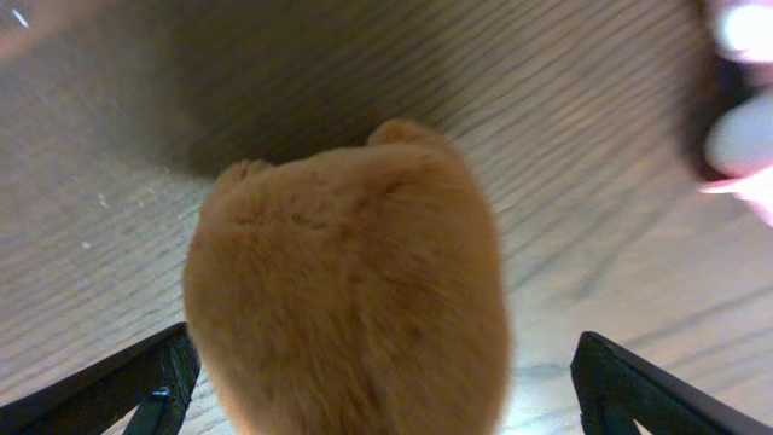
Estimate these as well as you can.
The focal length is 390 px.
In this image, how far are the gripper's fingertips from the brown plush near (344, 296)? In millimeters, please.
27 millimeters.

